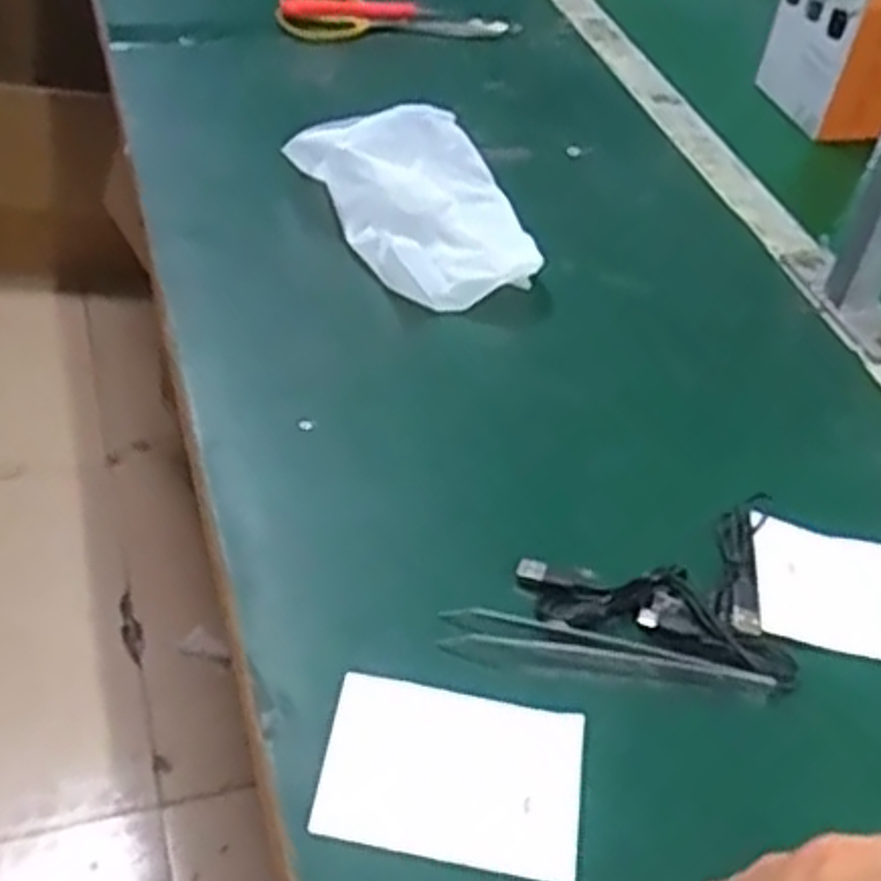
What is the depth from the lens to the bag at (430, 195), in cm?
70.0
